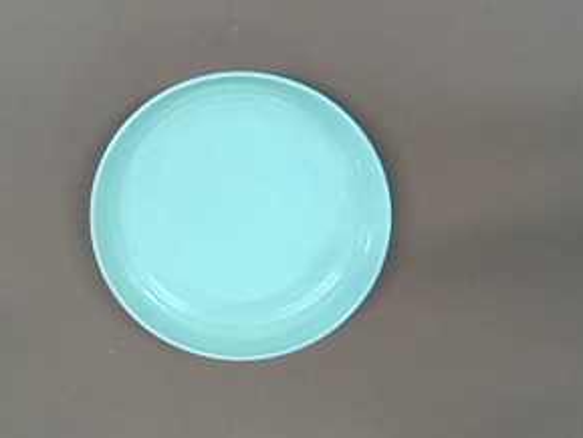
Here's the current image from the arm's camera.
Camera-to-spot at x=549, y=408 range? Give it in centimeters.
59
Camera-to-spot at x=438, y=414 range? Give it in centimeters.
59
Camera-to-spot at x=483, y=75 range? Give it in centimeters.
52
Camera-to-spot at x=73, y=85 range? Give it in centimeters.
51
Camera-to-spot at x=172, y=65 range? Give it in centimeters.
50
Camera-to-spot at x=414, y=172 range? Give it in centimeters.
53
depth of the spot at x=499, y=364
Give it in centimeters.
58
